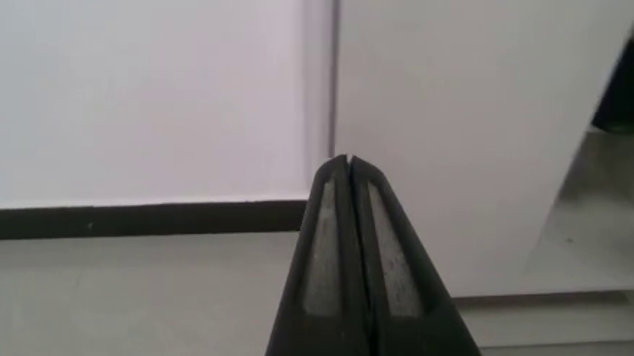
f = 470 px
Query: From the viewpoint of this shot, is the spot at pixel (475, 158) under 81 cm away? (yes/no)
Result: Yes.
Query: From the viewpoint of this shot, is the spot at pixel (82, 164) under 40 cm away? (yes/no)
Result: No.
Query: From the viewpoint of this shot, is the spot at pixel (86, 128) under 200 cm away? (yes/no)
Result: Yes.
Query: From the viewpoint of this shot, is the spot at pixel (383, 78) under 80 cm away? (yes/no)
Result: Yes.
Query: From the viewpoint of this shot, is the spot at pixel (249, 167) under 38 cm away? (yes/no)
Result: No.
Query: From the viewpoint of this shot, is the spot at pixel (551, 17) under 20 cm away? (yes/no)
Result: No.
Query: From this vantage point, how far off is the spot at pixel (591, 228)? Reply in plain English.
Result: Depth: 75.9 cm.
